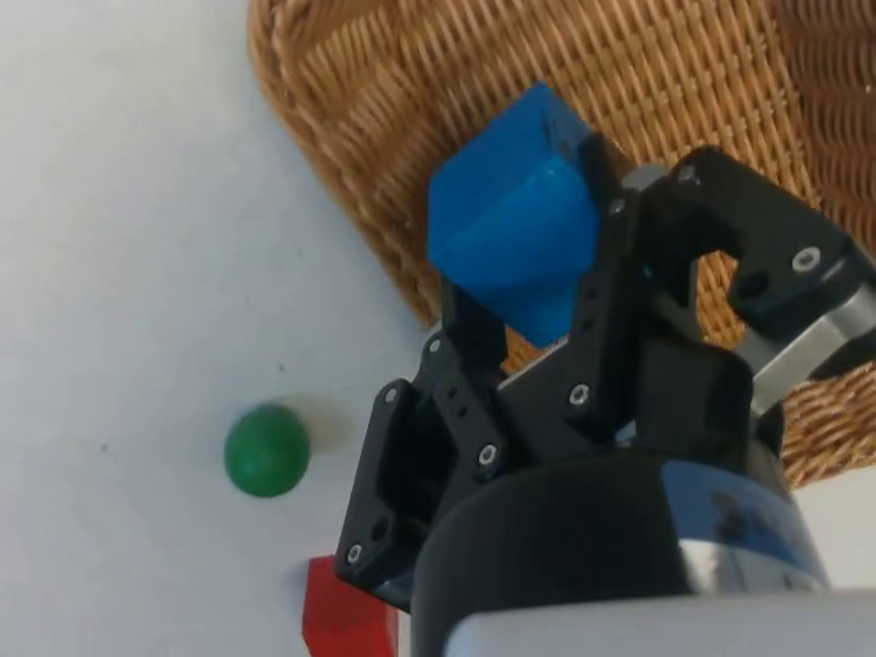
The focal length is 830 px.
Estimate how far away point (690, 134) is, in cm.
32.8
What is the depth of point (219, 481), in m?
0.467
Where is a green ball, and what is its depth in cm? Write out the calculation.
Position in the image: (266, 445)
Edge pixels: (267, 405), (267, 497)
Size in the image = 497 - 405 = 92 px
Actual size ≈ 4.6 cm
Distance from the camera = focal length * actual size / size in the image = 830 * 4.6 / 92 = 41.5 cm
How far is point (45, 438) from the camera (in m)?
0.442
